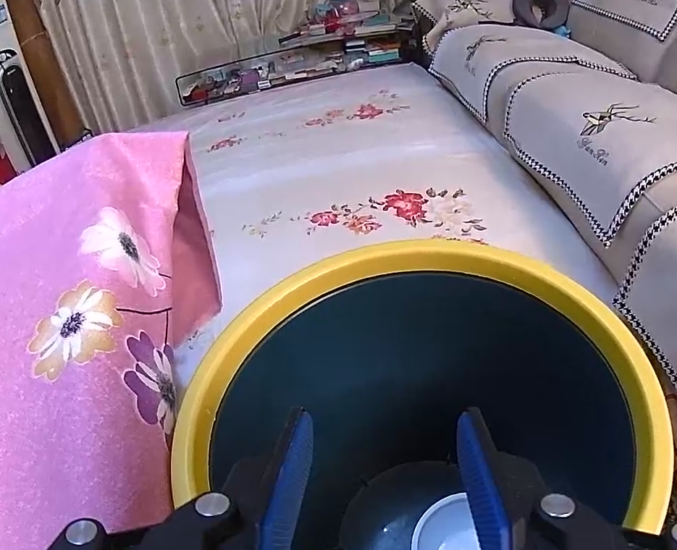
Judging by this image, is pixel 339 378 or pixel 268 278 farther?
pixel 268 278

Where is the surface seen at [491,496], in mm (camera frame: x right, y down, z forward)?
(29, 43, 75)

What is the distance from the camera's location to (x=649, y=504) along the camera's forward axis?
0.421ft

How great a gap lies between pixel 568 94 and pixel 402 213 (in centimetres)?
53.3

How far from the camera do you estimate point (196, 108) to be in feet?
7.265

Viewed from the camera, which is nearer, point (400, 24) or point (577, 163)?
point (577, 163)

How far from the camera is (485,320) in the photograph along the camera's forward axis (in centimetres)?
26.4

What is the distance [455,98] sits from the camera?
5.560 feet

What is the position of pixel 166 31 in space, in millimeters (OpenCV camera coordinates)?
(-1073, -1487, 2275)

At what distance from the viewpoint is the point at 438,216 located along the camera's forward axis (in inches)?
43.08

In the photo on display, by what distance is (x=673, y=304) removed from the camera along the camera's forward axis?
1.862 feet

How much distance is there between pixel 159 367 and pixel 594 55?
164.6cm

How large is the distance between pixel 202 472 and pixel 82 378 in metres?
0.071

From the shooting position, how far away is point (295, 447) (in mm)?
99

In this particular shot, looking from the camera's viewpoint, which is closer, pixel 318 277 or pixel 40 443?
pixel 40 443

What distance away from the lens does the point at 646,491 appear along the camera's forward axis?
0.441ft

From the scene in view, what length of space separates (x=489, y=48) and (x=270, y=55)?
1.398 m

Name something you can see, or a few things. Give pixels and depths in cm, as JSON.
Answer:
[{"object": "yellow-rimmed dark bin", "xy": [648, 387], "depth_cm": 16.6}]
